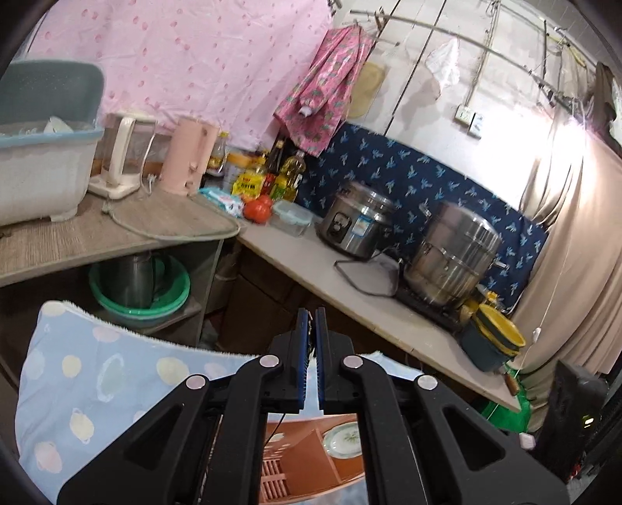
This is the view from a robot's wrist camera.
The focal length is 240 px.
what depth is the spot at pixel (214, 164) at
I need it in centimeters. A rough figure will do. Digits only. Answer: 86
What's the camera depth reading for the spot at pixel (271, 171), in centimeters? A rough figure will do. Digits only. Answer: 101
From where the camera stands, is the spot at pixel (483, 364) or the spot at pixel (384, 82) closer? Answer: spot at pixel (483, 364)
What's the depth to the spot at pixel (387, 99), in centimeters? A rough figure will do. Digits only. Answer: 105
